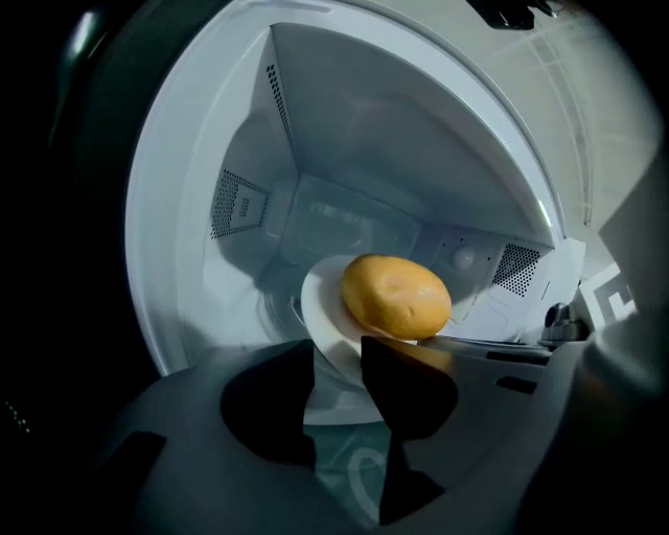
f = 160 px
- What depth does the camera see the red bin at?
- Can't see any red bin.
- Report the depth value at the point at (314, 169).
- 22.1 cm.
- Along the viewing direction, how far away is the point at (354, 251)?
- 29.2 cm.
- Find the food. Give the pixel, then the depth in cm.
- (397, 296), 9.9 cm
